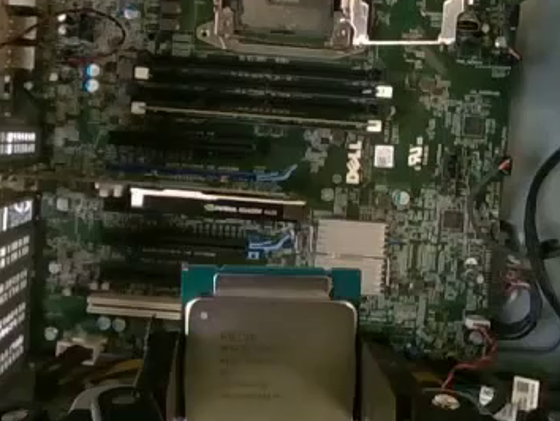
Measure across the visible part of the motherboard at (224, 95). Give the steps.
True span ≈ 29.4 cm
Opposite edges: (29, 92), (507, 100)
Span in pixels = √((507 - 29)² + (100 - 92)²) = 478 px
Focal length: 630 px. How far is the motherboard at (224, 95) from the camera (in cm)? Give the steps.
Depth = focal length × true span / span in pixels = 630 × 29.4 / 478 = 38.7 cm
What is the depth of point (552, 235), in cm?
40.2
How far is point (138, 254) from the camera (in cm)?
38.9
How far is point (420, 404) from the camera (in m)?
0.109
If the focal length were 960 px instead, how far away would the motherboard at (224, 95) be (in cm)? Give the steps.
Depth = focal length × true span / span in pixels = 960 × 29.4 / 478 = 59.0 cm
